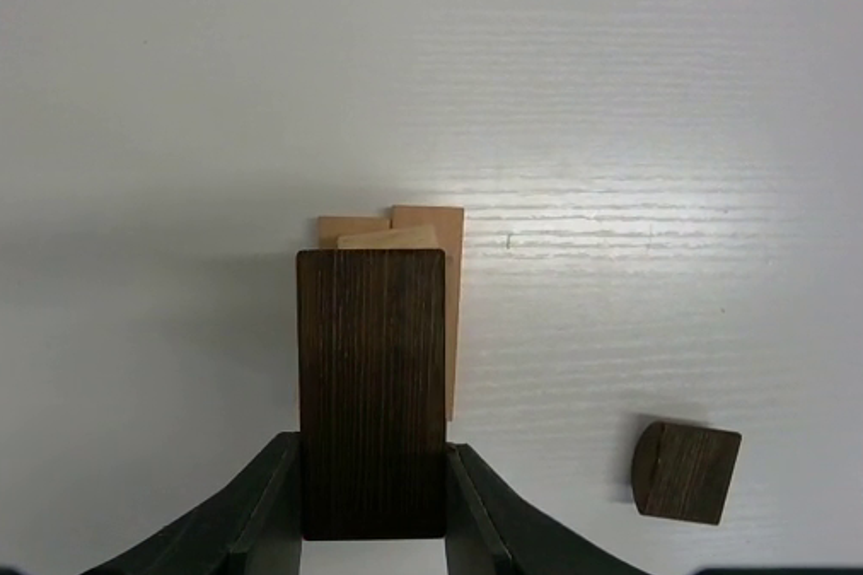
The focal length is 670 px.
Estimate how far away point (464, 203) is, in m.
0.24
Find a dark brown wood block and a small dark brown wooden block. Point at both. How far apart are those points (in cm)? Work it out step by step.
Dark brown wood block: pixel (372, 306), depth ≈ 13.1 cm
Small dark brown wooden block: pixel (683, 464), depth ≈ 23.8 cm
Gap across the image ≈ 11.9 cm
Depth gap = 23.8 - 13.1 = 10.7 cm
Total distance = √(gap across the image² + depth gap²) = √(11.9² + 10.7²) = 16.0 cm
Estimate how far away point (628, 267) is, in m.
0.24
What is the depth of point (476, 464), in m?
0.12
